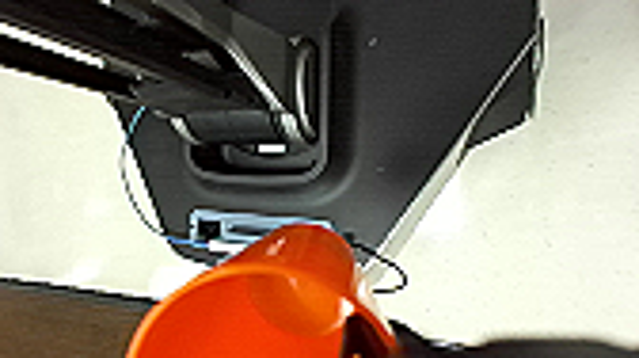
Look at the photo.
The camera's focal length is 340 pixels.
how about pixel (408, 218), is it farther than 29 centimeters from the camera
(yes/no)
Yes.
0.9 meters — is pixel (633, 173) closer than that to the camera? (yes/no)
Yes.
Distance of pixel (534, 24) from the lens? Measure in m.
0.367 meters.
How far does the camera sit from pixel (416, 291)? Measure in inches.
28.9 inches.
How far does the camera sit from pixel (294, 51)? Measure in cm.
36.3 centimeters.
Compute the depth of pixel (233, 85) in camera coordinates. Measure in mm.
308 millimeters.
